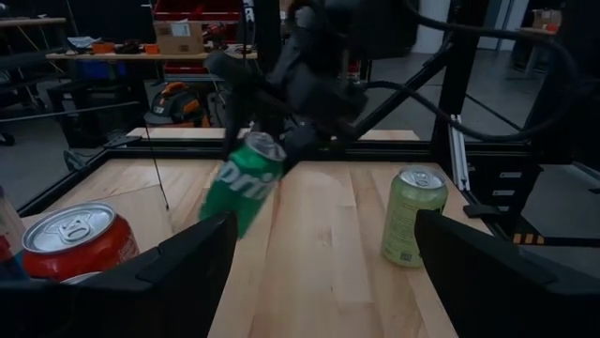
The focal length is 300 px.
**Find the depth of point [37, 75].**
Around 326.6 centimetres

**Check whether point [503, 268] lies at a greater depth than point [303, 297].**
No

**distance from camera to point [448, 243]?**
Around 8.7 centimetres

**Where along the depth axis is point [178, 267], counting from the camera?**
Around 6.6 centimetres

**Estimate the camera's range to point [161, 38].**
Around 252.9 centimetres

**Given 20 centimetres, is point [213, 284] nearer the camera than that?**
Yes

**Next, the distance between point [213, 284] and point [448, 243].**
Around 6.8 centimetres

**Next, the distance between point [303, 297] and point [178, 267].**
Around 31.9 centimetres

